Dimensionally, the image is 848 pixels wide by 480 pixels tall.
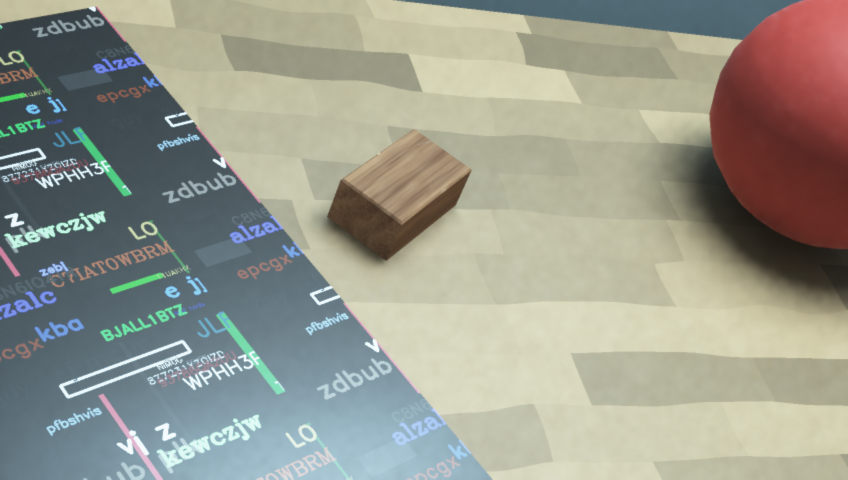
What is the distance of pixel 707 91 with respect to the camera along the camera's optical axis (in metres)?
0.494

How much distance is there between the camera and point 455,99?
0.442 meters

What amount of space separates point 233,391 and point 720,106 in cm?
20.2

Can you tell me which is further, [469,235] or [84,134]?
[469,235]

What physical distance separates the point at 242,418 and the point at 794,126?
0.198 metres

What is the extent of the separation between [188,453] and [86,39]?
132 millimetres

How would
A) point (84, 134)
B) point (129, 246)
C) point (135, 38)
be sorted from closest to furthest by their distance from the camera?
1. point (129, 246)
2. point (84, 134)
3. point (135, 38)

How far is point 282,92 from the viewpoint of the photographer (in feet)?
1.366

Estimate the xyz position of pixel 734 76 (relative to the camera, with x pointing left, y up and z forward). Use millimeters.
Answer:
(-95, 50, 421)

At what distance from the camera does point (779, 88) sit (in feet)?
1.325

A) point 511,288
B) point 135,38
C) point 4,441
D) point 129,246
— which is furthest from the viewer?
point 135,38

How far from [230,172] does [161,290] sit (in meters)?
0.046

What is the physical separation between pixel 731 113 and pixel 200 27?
16.6 centimetres

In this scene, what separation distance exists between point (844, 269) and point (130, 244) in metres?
0.242

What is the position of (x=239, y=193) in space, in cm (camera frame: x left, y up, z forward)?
(4.5, 1.1, 33.4)

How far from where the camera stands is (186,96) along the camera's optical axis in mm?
401

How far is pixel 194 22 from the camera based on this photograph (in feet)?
1.402

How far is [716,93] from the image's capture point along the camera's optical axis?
16.99 inches

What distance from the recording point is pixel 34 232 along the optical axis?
0.999ft

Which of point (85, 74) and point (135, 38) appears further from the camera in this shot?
point (135, 38)

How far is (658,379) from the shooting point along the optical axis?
1.242ft

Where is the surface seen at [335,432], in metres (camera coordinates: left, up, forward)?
(0.019, -0.041, 0.291)
